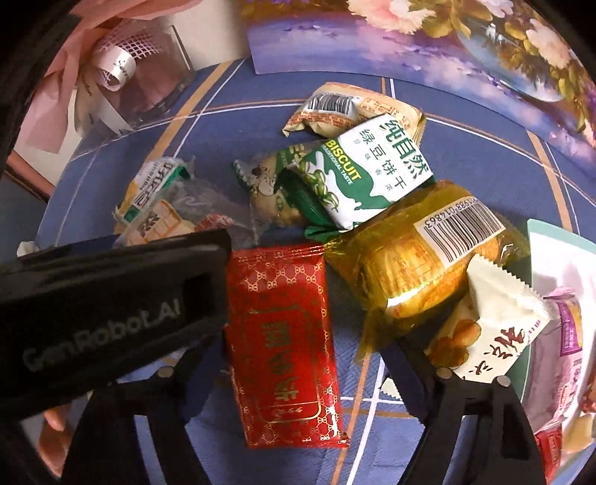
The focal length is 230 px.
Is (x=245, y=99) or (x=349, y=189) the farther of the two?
(x=245, y=99)

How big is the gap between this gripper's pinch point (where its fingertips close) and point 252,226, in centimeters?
6.8

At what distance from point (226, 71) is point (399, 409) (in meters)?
0.403

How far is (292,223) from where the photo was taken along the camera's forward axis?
0.400 feet

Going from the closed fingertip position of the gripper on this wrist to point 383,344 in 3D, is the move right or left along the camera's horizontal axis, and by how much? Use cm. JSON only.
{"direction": "right", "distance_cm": 3.6}

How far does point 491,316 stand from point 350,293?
0.247 ft

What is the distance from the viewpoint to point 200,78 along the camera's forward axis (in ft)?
0.764

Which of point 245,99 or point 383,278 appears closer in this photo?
point 383,278

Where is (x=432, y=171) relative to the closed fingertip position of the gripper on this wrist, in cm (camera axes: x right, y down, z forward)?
(9.4, -10.3, 0.8)

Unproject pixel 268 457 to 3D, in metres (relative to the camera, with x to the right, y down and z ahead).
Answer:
(-0.020, 0.118, 0.100)

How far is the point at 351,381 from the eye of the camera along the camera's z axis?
109 millimetres

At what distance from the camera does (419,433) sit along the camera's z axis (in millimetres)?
93

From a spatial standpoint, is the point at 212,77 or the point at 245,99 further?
the point at 212,77

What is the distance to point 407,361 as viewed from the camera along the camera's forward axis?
7.7cm

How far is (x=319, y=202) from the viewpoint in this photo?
9.9cm

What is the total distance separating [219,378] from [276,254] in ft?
0.270

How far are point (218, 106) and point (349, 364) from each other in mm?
265

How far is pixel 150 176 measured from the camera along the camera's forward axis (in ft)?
0.460

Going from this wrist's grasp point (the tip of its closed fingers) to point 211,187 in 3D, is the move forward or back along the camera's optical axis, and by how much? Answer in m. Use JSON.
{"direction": "forward", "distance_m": 0.026}

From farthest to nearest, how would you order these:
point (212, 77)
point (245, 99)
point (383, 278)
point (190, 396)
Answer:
1. point (212, 77)
2. point (245, 99)
3. point (383, 278)
4. point (190, 396)

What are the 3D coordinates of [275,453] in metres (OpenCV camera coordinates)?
(-0.016, 0.113, 0.100)

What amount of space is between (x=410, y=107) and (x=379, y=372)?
165 mm

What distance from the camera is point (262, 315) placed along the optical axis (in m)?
0.099

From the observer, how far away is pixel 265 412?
0.295ft

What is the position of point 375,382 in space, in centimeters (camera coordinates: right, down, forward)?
(4.0, 6.5, 10.7)

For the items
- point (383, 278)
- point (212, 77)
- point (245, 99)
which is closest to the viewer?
point (383, 278)

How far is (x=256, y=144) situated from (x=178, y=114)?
14.6cm
